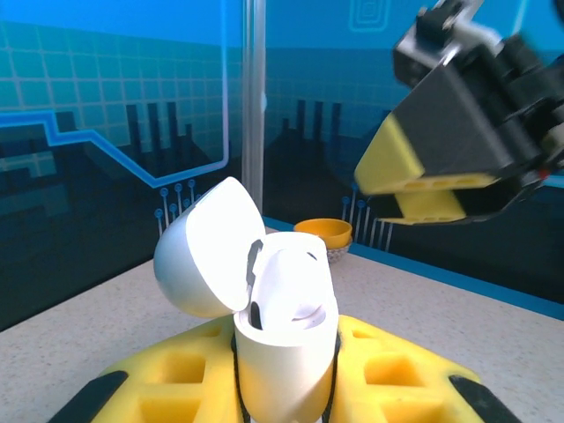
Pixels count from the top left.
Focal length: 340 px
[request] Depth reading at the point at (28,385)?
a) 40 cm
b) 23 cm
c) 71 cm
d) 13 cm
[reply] a)
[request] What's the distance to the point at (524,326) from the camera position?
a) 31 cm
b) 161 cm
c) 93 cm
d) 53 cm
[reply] d)
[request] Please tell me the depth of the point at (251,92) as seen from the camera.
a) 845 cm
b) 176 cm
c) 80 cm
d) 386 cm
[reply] c)
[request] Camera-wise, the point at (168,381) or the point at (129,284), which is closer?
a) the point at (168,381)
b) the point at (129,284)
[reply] a)
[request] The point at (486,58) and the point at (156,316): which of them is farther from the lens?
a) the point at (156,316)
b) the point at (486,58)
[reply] a)
